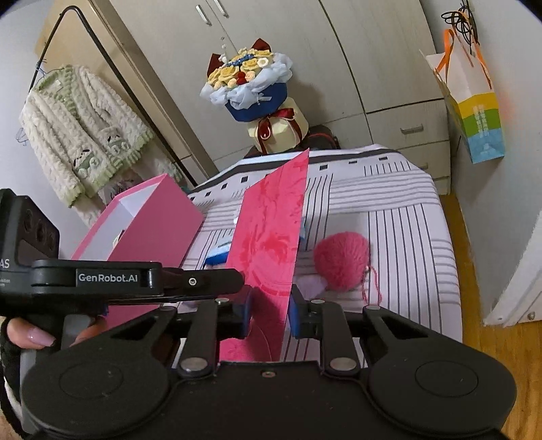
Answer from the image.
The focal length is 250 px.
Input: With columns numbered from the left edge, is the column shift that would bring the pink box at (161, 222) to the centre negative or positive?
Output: positive
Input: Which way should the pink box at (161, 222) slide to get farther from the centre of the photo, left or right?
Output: left
